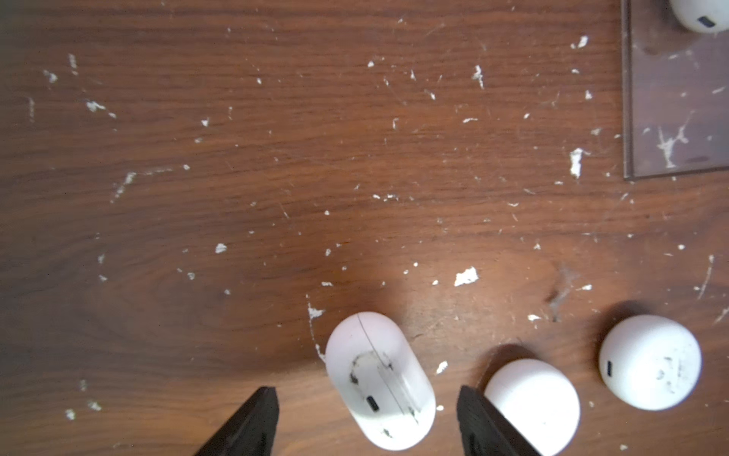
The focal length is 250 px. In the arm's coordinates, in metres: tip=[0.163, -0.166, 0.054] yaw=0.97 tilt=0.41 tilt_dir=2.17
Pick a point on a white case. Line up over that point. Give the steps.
White case: at (381, 381)
Where the gripper would land: (360, 370)
Gap right in the picture: about 0.009 m
Gap up in the picture: about -0.004 m
Picture right, in the arm's axes = (cos(yaw), sin(yaw)) = (cos(0.97), sin(0.97)) = (0.565, 0.825)
Picture up, in the arm's axes = (-sin(yaw), cos(yaw)) = (-0.825, 0.565)
Move = gap right * picture right + gap up * picture up = 0.009 * (0.565, 0.825) + (-0.004) * (-0.825, 0.565) = (0.008, 0.005) m
New position = tip + move = (0.163, -0.166) + (0.008, 0.005) = (0.171, -0.161) m
Length of the move = sqrt(0.008^2 + 0.005^2) = 0.009 m
Lined up before moving (within 0.02 m)? 0.009 < 0.02, so yes
